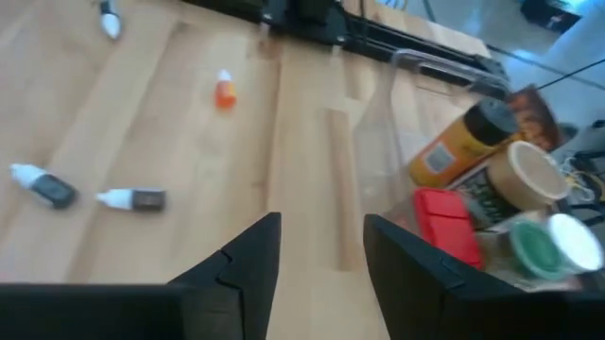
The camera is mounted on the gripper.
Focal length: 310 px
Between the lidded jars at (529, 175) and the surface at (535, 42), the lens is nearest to the lidded jars at (529, 175).
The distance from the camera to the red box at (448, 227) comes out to 0.232 meters.
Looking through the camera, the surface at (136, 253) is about 0.236 meters away.
